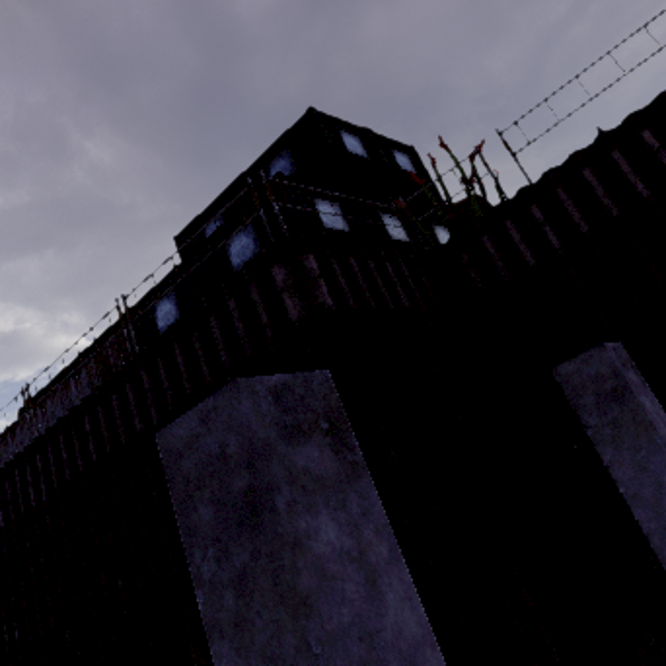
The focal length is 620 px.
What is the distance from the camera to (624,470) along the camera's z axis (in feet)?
21.4

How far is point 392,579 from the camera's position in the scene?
2.74 m

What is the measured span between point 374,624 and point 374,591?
115 mm

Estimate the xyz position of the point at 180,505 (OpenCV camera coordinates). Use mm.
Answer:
(-673, 717, 2824)

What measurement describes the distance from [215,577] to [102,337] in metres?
14.5

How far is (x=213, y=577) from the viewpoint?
269 cm

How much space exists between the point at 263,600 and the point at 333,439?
0.69 meters

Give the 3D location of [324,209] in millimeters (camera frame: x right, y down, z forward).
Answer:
(-218, -2650, 12858)

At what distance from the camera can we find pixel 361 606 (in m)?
2.55

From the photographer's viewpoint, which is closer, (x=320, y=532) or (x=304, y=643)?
(x=304, y=643)

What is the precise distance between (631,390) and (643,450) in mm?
554

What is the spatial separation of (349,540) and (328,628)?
350 millimetres

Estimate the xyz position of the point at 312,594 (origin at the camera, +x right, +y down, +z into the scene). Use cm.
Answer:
(-9, 90, 241)

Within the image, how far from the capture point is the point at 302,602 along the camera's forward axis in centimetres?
240

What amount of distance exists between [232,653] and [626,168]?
9.39 metres

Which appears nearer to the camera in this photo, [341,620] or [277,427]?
[341,620]

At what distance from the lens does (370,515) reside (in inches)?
111

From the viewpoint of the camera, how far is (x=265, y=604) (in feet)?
8.24

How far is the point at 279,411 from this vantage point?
2.70 metres

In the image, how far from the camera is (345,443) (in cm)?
292
